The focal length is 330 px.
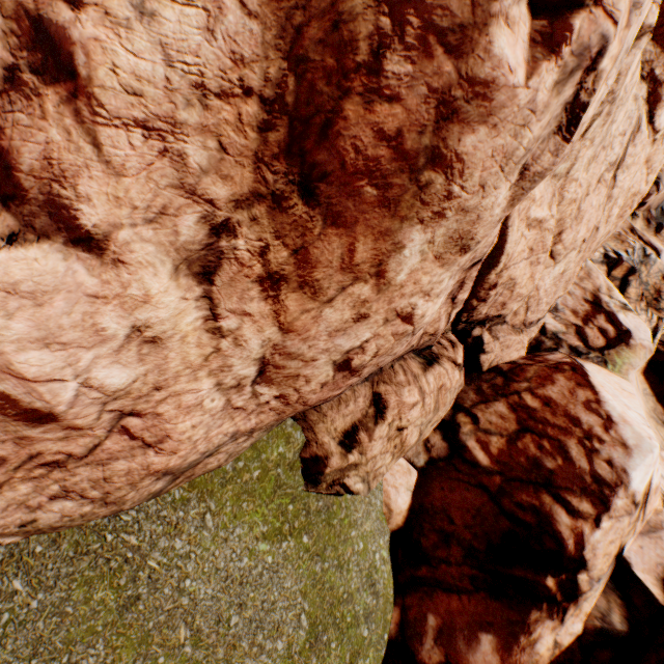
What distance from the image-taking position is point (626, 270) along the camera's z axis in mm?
8602

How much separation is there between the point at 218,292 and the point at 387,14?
1743mm

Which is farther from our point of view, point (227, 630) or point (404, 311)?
point (227, 630)

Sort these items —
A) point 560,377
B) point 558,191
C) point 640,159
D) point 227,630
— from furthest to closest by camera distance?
point 640,159, point 560,377, point 558,191, point 227,630

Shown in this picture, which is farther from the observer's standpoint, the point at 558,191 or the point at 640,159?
the point at 640,159

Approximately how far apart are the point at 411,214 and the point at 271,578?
383cm

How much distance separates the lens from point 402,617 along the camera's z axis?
14.3ft

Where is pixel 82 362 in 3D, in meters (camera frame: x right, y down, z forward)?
(-1.52, 0.19, 2.02)

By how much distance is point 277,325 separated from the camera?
8.17ft

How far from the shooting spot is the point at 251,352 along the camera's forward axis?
8.43 feet

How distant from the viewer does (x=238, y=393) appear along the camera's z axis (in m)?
2.89

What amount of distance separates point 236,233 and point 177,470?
225cm

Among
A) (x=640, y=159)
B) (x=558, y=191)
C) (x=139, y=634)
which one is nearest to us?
(x=139, y=634)

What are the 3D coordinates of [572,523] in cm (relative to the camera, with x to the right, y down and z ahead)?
(300, 239, 415)

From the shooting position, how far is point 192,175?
71.2 inches

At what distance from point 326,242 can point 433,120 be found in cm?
89

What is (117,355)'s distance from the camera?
2121 millimetres

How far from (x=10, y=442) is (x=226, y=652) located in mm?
2839

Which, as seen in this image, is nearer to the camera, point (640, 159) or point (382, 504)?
point (382, 504)

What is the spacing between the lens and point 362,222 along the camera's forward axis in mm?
2107

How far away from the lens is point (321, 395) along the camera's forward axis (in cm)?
323

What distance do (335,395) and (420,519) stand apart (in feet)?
9.22

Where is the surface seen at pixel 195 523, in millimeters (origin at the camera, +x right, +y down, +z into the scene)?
(-1336, 1875, 3252)
